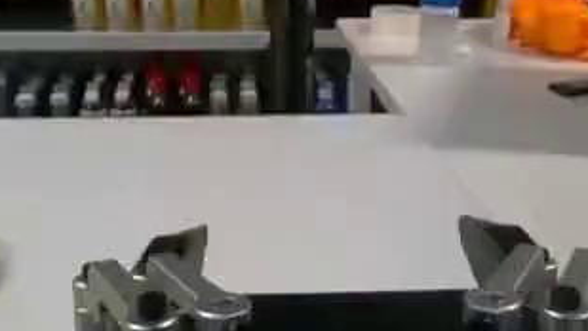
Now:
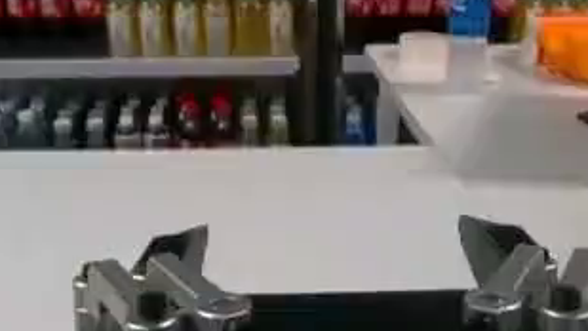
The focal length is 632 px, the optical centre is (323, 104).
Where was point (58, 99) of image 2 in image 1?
[20, 75]
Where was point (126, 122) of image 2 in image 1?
[91, 98]
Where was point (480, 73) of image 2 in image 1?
[452, 45]
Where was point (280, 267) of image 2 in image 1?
[246, 234]
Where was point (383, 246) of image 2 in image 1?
[353, 213]
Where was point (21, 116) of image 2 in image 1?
out of view
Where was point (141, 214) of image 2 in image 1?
[101, 182]
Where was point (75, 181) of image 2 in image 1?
[31, 150]
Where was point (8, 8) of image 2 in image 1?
out of view
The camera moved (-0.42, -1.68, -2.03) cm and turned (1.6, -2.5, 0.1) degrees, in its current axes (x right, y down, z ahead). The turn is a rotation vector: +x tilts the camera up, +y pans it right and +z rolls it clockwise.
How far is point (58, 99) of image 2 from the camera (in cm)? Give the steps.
Same point in image 1: (20, 75)
Lens distortion: small
Corrected for the turn = (20, 75) rotated by (-1.6, 2.5, -0.1) degrees = (53, 94)
Shift in x = 53 − 58 = -5 px, too small to triangulate
Estimated depth ≈ 157.5 cm
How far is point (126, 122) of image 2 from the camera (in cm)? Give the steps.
Same point in image 1: (91, 98)
Lens distortion: small
Corrected for the turn = (91, 98) rotated by (-1.6, 2.5, -0.1) degrees = (122, 116)
Shift in y = 116 − 122 = -6 px, too small to triangulate
Estimated depth ≈ 146.1 cm
